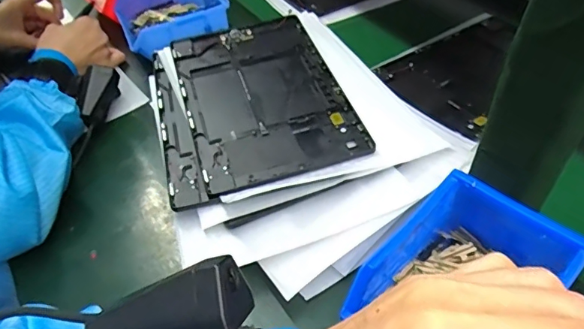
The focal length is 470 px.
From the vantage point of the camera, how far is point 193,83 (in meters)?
0.50

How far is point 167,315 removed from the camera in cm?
19.6

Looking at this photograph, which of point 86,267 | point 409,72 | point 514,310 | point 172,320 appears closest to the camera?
point 514,310

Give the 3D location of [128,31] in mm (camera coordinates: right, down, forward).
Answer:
(-214, -174, 613)

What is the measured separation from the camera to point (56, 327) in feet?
0.85

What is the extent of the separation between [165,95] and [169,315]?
0.34 m

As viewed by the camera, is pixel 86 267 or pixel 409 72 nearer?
pixel 86 267

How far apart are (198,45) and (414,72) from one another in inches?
10.40

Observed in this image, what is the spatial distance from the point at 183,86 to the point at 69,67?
0.448 ft

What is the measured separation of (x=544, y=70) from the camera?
28.5 centimetres

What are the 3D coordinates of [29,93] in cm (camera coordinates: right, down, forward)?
(-25.7, -6.9, 45.4)

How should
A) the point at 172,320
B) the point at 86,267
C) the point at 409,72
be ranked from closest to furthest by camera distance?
the point at 172,320 < the point at 86,267 < the point at 409,72

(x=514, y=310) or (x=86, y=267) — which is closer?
(x=514, y=310)

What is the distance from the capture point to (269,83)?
0.50 metres

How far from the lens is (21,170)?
40.0 centimetres

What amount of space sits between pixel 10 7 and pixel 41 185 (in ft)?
1.09

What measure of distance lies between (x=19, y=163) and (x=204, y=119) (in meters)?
0.17

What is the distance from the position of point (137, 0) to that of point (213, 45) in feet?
0.55

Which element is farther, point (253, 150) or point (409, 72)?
point (409, 72)

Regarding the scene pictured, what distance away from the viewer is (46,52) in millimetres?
514

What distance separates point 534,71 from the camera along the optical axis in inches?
11.39

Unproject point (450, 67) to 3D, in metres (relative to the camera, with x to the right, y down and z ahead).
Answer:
(0.194, -0.119, 0.584)

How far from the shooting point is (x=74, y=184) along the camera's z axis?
18.75 inches
